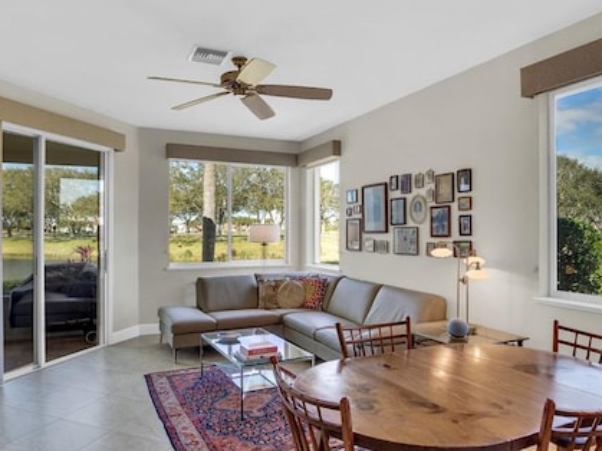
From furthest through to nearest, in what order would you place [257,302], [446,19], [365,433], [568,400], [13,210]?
[257,302], [13,210], [446,19], [568,400], [365,433]

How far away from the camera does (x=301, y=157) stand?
20.3ft

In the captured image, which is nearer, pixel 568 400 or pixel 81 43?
pixel 568 400

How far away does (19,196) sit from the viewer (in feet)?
12.9

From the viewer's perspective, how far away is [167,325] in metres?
4.53

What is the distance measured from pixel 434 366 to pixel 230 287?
3474 millimetres

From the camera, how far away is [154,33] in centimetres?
284

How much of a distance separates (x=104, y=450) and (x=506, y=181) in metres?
3.31

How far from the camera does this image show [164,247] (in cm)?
547

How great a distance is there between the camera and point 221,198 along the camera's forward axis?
594 cm

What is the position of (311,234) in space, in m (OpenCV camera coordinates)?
(0.13, 0.13, 6.22)

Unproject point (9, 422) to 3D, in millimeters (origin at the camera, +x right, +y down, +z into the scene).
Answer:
(-2022, 1368, 2865)

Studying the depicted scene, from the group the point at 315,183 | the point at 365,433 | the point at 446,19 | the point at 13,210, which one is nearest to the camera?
the point at 365,433

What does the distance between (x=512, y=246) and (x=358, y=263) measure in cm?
205

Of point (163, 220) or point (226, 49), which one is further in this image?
point (163, 220)

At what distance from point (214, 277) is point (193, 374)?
56.8 inches

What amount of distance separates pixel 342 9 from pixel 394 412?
7.23 feet

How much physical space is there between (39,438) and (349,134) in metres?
4.20

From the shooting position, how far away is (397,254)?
14.7ft

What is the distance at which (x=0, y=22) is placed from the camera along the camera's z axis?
264cm

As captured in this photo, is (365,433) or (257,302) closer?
(365,433)

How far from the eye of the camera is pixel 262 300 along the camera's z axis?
5173mm

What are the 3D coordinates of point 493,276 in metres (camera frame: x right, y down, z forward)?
(1.47, 0.39, 3.47)
